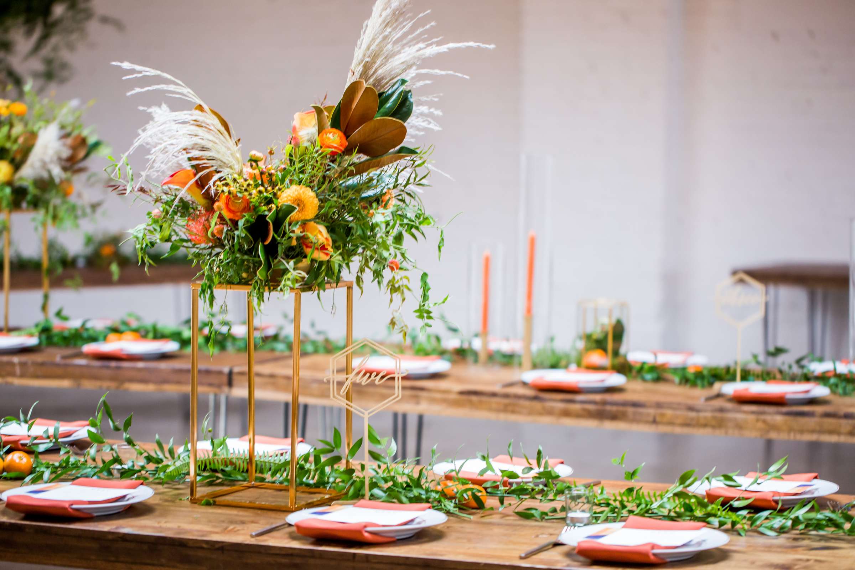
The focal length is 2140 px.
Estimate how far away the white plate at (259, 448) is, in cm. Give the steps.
Opposite edges: (197, 446), (312, 446)
Physical span ~ 22.1 cm
Span in pixels = 312 - 197 = 115 px
Depth = focal length * physical span / span in pixels = 2140 * 22.1 / 115 = 411.3 cm
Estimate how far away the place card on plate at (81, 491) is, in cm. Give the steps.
Opposite edges: (30, 491), (127, 495)
Physical span ~ 17.3 cm
Span in pixels = sqrt((127 - 30)**2 + (495 - 491)**2) = 97 px
Depth = focal length * physical span / span in pixels = 2140 * 17.3 / 97 = 381.7 cm
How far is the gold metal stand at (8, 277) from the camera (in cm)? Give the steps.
Opposite edges: (8, 210), (8, 329)
Physical span ~ 33.4 cm
Span in pixels = 329 - 210 = 119 px
Depth = focal length * physical span / span in pixels = 2140 * 33.4 / 119 = 600.6 cm
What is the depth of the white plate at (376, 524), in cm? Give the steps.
Opposite edges: (291, 512), (442, 523)
Physical span ~ 25.8 cm
Span in pixels = sqrt((442 - 291)**2 + (523 - 512)**2) = 151 px
Depth = focal length * physical span / span in pixels = 2140 * 25.8 / 151 = 365.6 cm
